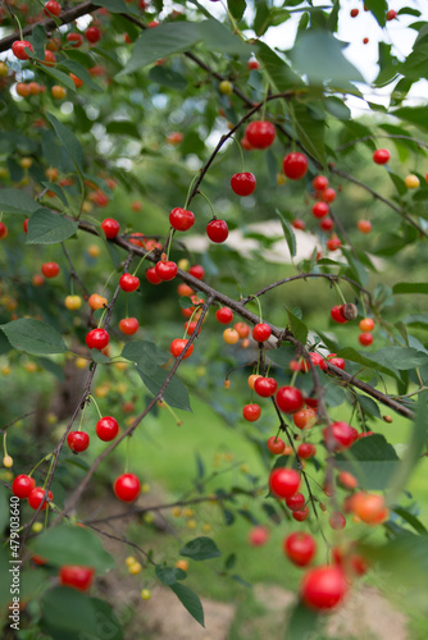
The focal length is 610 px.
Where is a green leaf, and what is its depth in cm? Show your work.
Pixel: (72, 548)
Endpoints: (32, 540), (112, 557)
Apparent size = √((112 - 32)² + (557 - 540)²) = 82 px
Actual size ≈ 3.5 cm
Depth = focal length · actual size / apparent size = 610 · 3.5 / 82 = 26.0 cm
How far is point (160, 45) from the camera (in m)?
0.316
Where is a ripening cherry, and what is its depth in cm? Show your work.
Pixel: (323, 588)
Endpoints: (304, 603), (344, 572)
Apparent size = √((344 - 304)² + (603 - 572)²) = 51 px
Actual size ≈ 2.0 cm
Depth = focal length · actual size / apparent size = 610 · 2.0 / 51 = 23.9 cm
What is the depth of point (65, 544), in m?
0.267
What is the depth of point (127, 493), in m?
0.342
